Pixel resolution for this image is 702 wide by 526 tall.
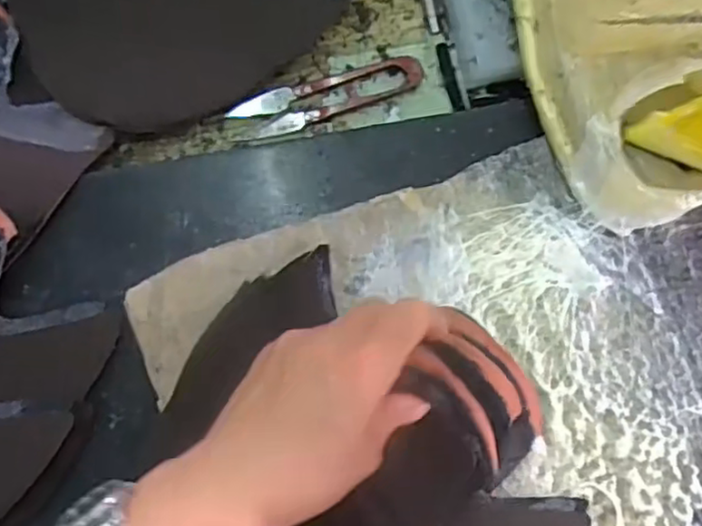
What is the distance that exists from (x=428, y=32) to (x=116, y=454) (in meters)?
0.30

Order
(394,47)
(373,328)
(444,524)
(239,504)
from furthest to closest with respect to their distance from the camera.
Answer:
(394,47)
(444,524)
(373,328)
(239,504)

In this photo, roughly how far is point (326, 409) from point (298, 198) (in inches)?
5.33

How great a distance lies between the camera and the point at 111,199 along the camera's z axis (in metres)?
0.35

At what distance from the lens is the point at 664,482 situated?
1.175ft

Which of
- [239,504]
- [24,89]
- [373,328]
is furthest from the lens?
[24,89]

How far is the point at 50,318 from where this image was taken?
1.096 feet

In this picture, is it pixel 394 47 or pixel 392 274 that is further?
pixel 394 47

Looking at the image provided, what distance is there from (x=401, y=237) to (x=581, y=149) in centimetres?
10.4

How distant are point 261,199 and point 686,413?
0.850ft

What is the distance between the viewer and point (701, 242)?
1.232ft

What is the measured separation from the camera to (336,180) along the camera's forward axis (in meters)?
0.36

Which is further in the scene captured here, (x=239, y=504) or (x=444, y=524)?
(x=444, y=524)

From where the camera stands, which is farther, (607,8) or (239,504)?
(607,8)

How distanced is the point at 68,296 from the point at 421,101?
0.745 feet

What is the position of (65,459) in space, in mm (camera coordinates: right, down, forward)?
(-140, 97, 327)

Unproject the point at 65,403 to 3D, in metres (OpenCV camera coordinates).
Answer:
(-0.140, 0.069, 0.327)

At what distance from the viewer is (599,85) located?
0.34m

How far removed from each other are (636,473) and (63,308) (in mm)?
311

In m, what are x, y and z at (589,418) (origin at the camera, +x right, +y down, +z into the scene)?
(0.127, 0.083, 0.355)

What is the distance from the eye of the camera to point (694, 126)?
308 millimetres

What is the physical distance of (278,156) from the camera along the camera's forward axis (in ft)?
1.20

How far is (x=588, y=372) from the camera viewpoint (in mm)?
358
